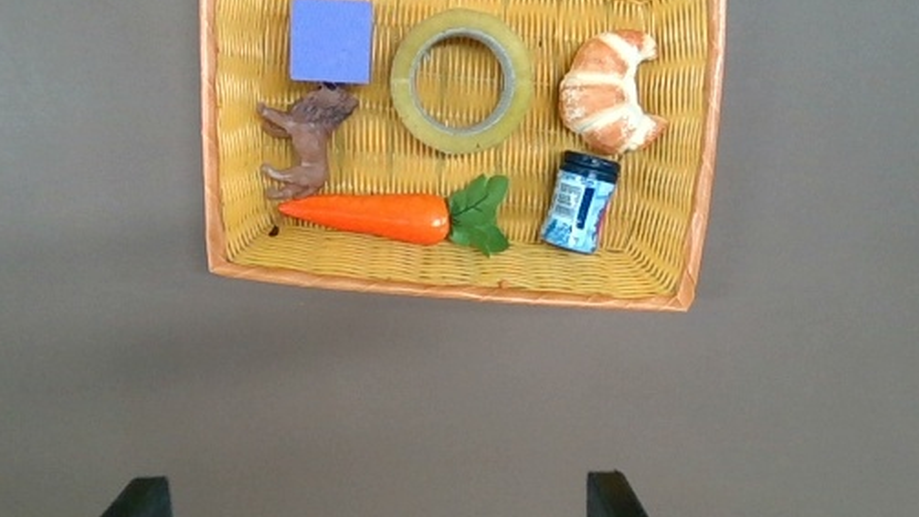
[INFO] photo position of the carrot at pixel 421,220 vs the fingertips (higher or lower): higher
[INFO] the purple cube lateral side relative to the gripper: left
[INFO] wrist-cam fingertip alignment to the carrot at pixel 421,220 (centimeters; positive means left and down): (-0.9, -1.7)
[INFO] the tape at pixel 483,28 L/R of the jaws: right
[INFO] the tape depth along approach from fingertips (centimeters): 40.9
